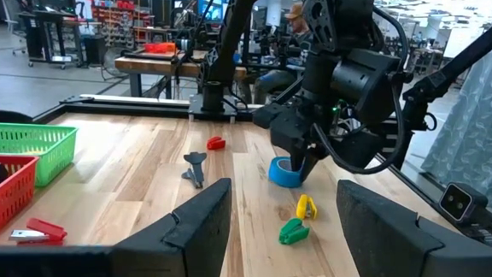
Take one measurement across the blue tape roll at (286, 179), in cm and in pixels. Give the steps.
True size ≈ 5.2 cm
Edges: (268, 172), (299, 172)
Apparent size = 299 - 268 = 31 px
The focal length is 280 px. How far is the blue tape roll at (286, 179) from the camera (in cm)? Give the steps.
Distance from the camera = focal length · true size / apparent size = 280 · 5.2 / 31 = 47.0 cm
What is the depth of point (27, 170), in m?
0.34
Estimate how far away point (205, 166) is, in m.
0.50
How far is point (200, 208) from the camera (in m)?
0.08
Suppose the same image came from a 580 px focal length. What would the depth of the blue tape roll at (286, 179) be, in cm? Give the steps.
Distance from the camera = focal length · true size / apparent size = 580 · 5.2 / 31 = 97.3 cm
